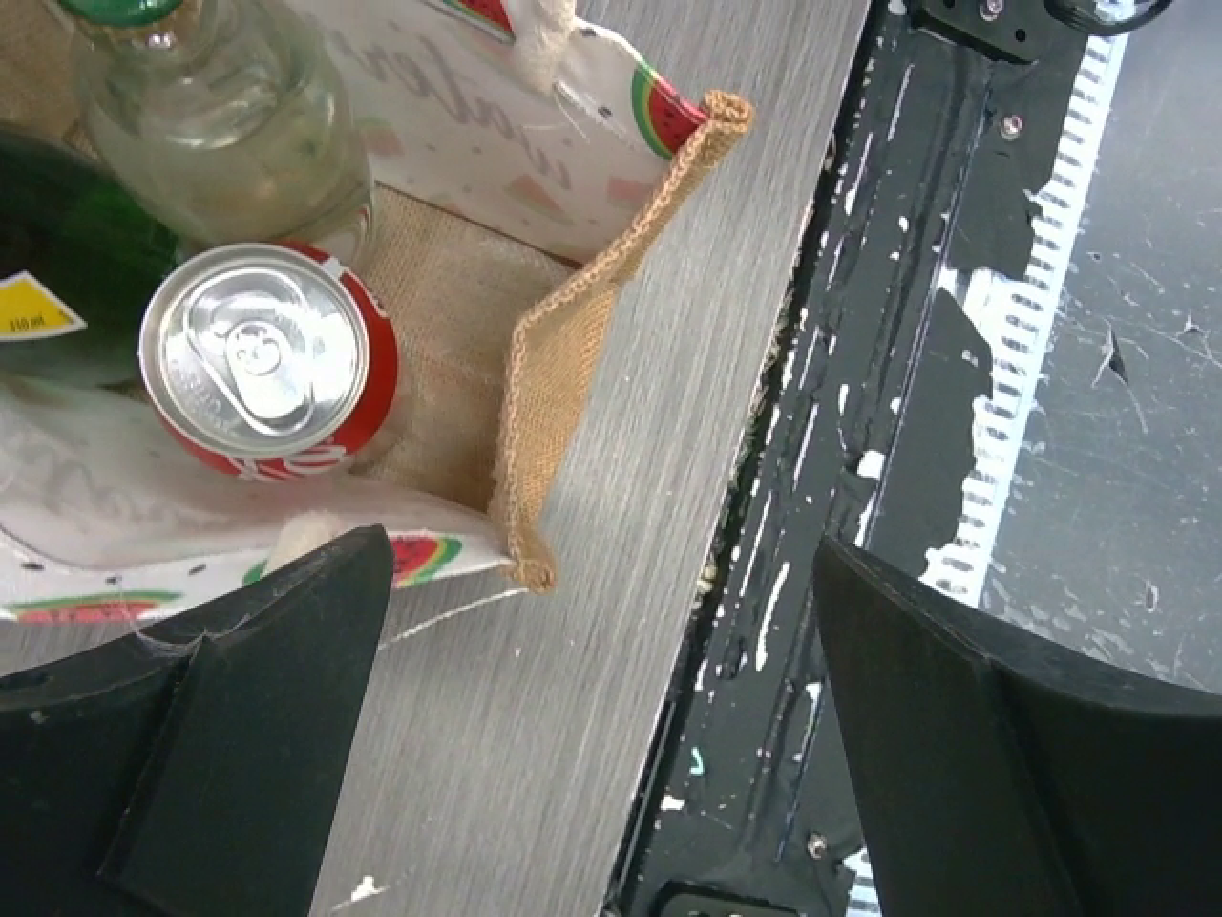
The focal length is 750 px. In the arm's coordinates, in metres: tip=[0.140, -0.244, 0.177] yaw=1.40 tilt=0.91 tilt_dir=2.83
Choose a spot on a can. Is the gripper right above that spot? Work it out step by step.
Can: pixel (270, 354)
Spot straight below the gripper: (534, 509)
Gap right in the picture ≈ -0.076 m
Gap up in the picture ≈ 0.044 m
Picture right, in the arm's axes = (cos(yaw), sin(yaw)) = (cos(1.40), sin(1.40)) = (0.170, 0.985)
Picture up, in the arm's axes = (-sin(yaw), cos(yaw)) = (-0.985, 0.170)
Move = gap right × picture right + gap up × picture up = -0.076 × (0.170, 0.985) + 0.044 × (-0.985, 0.170) = (-0.056, -0.067) m
New position = tip + move = (0.140, -0.244) + (-0.056, -0.067) = (0.084, -0.311) m
Length of the move = √((-0.056)² + (-0.067)²) = 0.087 m
Lined up (within 0.02 m)? 0.087 ≥ 0.02, so no
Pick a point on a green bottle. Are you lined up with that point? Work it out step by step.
Green bottle: pixel (86, 258)
Spot straight below the gripper: (534, 509)
Gap right in the picture ≈ -0.125 m
Gap up in the picture ≈ 0.069 m
Picture right, in the arm's axes = (cos(yaw), sin(yaw)) = (cos(1.40), sin(1.40)) = (0.170, 0.985)
Picture up, in the arm's axes = (-sin(yaw), cos(yaw)) = (-0.985, 0.170)
Move = gap right × picture right + gap up × picture up = -0.125 × (0.170, 0.985) + 0.069 × (-0.985, 0.170) = (-0.089, -0.111) m
New position = tip + move = (0.140, -0.244) + (-0.089, -0.111) = (0.051, -0.355) m
Length of the move = √((-0.089)² + (-0.111)²) = 0.142 m
Lined up (within 0.02 m)? 0.142 ≥ 0.02, so no
